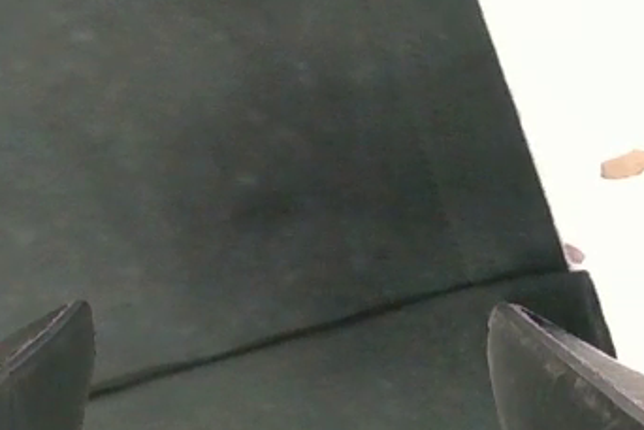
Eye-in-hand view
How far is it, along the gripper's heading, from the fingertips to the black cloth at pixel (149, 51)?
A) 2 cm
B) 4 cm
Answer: B
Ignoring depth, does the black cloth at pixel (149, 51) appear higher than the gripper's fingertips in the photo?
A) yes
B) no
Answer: A
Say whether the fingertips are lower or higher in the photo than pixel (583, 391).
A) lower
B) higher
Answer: B
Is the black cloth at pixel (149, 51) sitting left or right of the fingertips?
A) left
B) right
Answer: A
